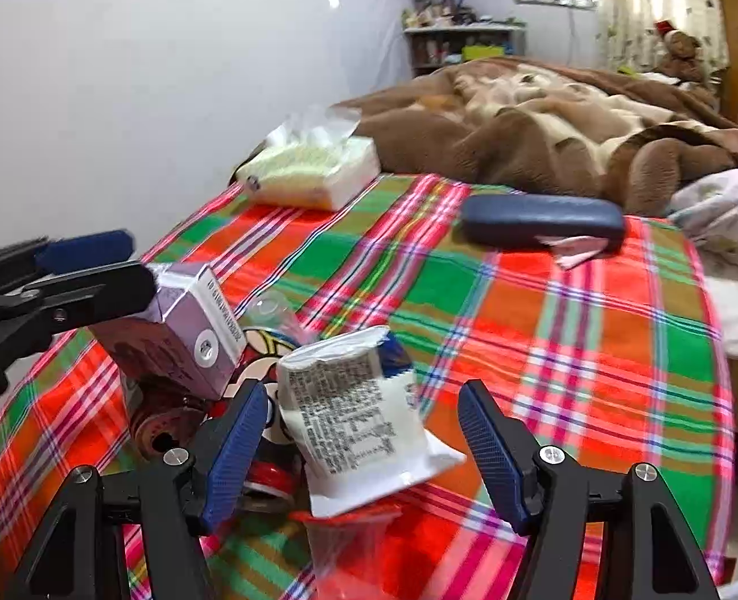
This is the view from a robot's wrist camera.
**How far apart are the surface at [556, 298] and the surface at [351, 94] in real space, point to point? No need to be exact.**
174 centimeters

**So how far away from us is the white pouch at [361, 422] in this picture? No need to be exact. Not visible? Then just say "skip".**
12 centimeters

**How far does the camera sit from the surface at [327, 122]? No need to be exact.**
35 centimeters

